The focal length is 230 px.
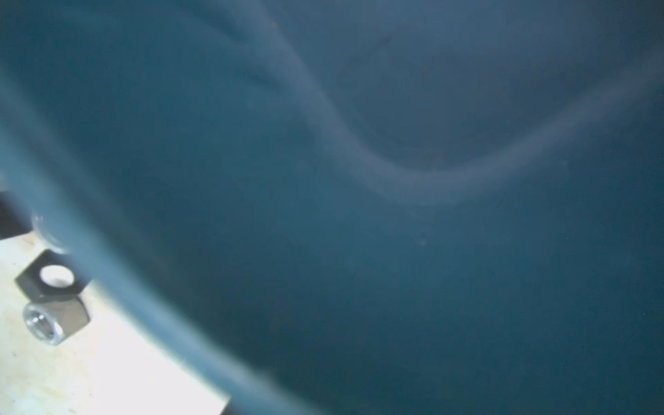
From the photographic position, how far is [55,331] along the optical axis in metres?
0.12

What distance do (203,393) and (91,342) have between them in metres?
0.07

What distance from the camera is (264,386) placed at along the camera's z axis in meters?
0.09

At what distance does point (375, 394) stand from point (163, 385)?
4.80 inches

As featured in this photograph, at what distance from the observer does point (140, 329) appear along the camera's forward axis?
0.12 m

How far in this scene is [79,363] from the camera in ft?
0.47

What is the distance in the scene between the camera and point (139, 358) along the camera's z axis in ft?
0.42

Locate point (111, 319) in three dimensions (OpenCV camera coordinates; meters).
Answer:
(-0.116, 0.049, 0.124)

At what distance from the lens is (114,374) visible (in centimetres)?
13.8

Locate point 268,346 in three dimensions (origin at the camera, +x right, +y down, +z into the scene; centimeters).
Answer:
(-2.5, 5.0, 9.9)

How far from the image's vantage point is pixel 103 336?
5.12 inches

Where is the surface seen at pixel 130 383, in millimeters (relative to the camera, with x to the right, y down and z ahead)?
(-117, 90, 138)

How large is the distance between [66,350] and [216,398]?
0.343 ft

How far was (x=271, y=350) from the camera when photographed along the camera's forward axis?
0.323ft

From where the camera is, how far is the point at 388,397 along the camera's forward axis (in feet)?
0.28
